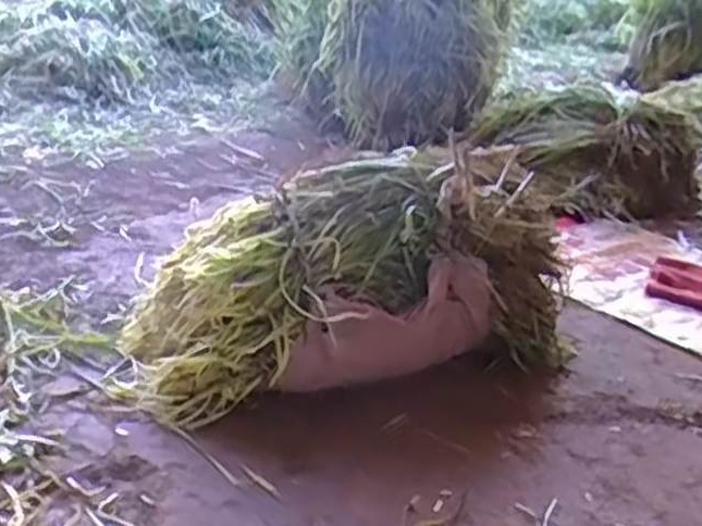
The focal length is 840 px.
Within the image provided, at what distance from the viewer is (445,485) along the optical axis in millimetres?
1213

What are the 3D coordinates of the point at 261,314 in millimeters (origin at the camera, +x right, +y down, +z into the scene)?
(-146, 84, 1367)

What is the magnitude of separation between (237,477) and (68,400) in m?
0.366

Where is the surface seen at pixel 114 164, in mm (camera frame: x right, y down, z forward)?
(-769, -321, 2720)

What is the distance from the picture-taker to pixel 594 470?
1299mm

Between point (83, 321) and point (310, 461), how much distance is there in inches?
25.99

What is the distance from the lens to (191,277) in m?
1.390

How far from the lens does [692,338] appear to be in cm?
179.7

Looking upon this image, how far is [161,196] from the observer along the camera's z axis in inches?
99.96

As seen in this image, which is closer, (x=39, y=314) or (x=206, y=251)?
(x=206, y=251)

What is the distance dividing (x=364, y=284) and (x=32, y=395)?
58.3 cm

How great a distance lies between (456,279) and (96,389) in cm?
65.2

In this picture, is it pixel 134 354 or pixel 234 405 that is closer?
pixel 234 405

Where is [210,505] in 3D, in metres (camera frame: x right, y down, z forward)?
(-0.197, 0.340, 1.172)

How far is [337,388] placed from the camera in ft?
4.848

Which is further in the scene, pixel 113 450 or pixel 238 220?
pixel 238 220

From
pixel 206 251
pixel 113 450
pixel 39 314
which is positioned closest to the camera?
pixel 113 450

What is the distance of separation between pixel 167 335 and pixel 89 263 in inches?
25.17

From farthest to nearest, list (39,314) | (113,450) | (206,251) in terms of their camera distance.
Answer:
(39,314)
(206,251)
(113,450)

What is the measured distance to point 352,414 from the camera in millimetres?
1404

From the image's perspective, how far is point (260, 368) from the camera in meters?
1.338

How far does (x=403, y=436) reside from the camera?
1339 mm

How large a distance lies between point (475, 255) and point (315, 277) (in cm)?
30.4
